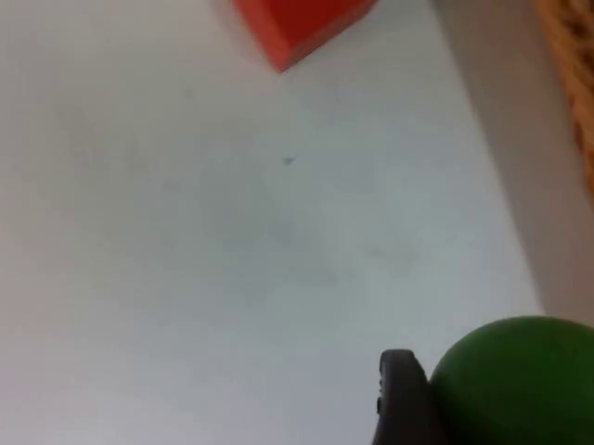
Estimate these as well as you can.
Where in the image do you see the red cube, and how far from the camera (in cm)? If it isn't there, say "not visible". (303, 24), 21.2 centimeters
